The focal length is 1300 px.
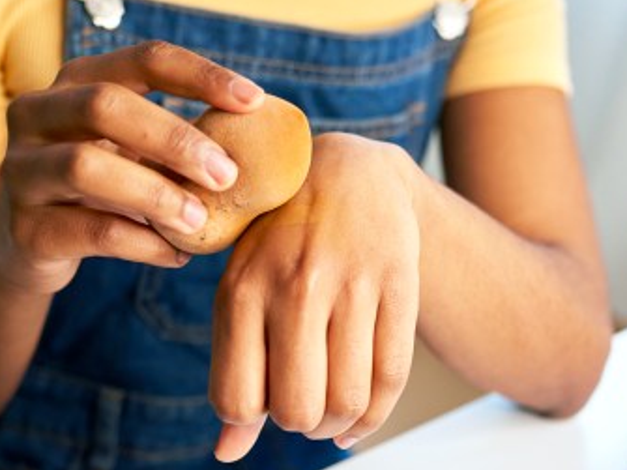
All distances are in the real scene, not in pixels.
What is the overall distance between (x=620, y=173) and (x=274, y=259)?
50.4 inches

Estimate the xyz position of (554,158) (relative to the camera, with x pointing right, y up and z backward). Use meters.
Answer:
(0.13, 0.04, -0.73)

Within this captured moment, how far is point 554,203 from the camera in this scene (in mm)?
713

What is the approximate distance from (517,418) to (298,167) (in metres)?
0.23

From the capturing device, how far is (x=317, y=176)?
1.55 ft

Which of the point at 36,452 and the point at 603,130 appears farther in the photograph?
the point at 603,130

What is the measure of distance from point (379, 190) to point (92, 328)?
26cm

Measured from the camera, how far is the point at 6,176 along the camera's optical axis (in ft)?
1.47

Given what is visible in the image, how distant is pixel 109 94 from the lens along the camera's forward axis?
42 cm

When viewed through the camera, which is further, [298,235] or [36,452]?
[36,452]

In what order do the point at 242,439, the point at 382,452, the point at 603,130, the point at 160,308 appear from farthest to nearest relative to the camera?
the point at 603,130 > the point at 160,308 > the point at 382,452 > the point at 242,439

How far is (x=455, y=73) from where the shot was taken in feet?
2.50

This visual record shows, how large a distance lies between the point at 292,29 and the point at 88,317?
19cm

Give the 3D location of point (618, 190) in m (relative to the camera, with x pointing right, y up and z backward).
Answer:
(0.39, 0.06, -1.66)

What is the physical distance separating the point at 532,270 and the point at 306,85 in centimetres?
16

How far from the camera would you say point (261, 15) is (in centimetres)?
69

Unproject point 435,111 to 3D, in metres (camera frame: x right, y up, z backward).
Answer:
(0.07, 0.07, -0.78)

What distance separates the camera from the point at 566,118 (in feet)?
2.46

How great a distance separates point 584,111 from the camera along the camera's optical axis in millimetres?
1674

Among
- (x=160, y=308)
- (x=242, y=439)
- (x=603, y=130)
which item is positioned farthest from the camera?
(x=603, y=130)

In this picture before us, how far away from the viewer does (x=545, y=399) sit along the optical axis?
598 millimetres

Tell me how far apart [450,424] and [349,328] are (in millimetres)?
176
